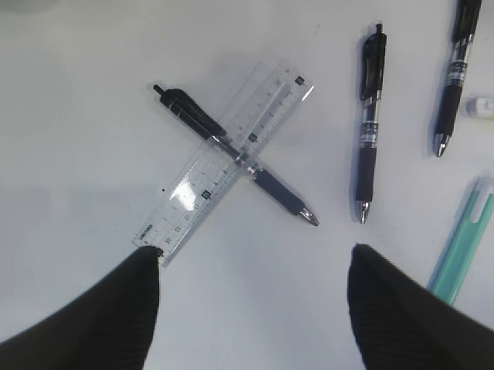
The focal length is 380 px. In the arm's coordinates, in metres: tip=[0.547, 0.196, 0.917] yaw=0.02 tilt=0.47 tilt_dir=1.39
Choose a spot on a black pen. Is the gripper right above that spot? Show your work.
Black pen: at (374, 46)
Going straight down, the gripper lands at: (229, 237)
Error right in the image ≈ 0.103 m
Error up in the image ≈ 0.139 m
Image right, in the arm's axes = (cos(yaw), sin(yaw)) = (cos(0.02), sin(0.02)) = (1.000, 0.020)
Image up, in the arm's axes = (-sin(yaw), cos(yaw)) = (-0.020, 1.000)
Move = error right * image right + error up * image up = 0.103 * (1.000, 0.020) + 0.139 * (-0.020, 1.000) = (0.100, 0.141) m
Goal = tip + move = (0.547, 0.196) + (0.100, 0.141) = (0.647, 0.337) m
Distance to move = sqrt(0.100^2 + 0.141^2) = 0.173 m
Lined up (within 0.02 m)? 0.173 >= 0.02, so no
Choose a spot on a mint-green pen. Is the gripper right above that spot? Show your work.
Mint-green pen: at (468, 234)
Going straight down, the gripper lands at: (229, 237)
Error right in the image ≈ 0.169 m
Error up in the image ≈ 0.004 m
Image right, in the arm's axes = (cos(yaw), sin(yaw)) = (cos(0.02), sin(0.02)) = (1.000, 0.020)
Image up, in the arm's axes = (-sin(yaw), cos(yaw)) = (-0.020, 1.000)
Move = error right * image right + error up * image up = 0.169 * (1.000, 0.020) + 0.004 * (-0.020, 1.000) = (0.169, 0.007) m
Goal = tip + move = (0.547, 0.196) + (0.169, 0.007) = (0.716, 0.203) m
Distance to move = sqrt(0.169^2 + 0.007^2) = 0.169 m
Lined up (within 0.02 m)? 0.169 >= 0.02, so no
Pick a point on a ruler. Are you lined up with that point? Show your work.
Ruler: at (266, 100)
Going straight down, the gripper lands at: (229, 237)
Error right in the image ≈ 0.025 m
Error up in the image ≈ 0.098 m
Image right, in the arm's axes = (cos(yaw), sin(yaw)) = (cos(0.02), sin(0.02)) = (1.000, 0.020)
Image up, in the arm's axes = (-sin(yaw), cos(yaw)) = (-0.020, 1.000)
Move = error right * image right + error up * image up = 0.025 * (1.000, 0.020) + 0.098 * (-0.020, 1.000) = (0.023, 0.099) m
Goal = tip + move = (0.547, 0.196) + (0.023, 0.099) = (0.570, 0.295) m
Distance to move = sqrt(0.023^2 + 0.099^2) = 0.102 m
Lined up (within 0.02 m)? 0.102 >= 0.02, so no
